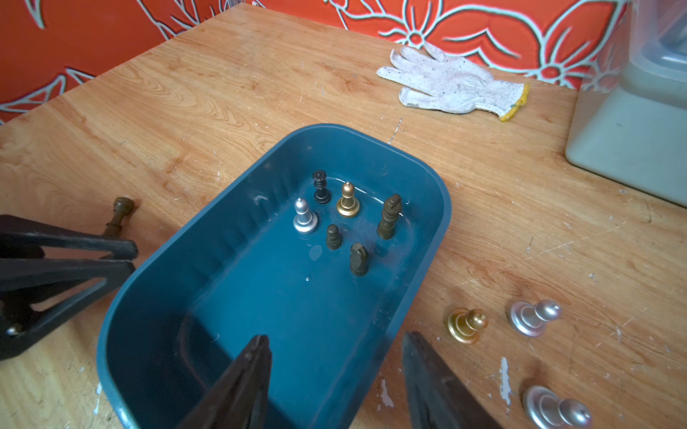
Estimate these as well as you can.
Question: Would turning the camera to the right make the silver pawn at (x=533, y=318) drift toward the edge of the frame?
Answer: no

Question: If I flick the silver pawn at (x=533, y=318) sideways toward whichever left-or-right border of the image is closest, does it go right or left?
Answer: right

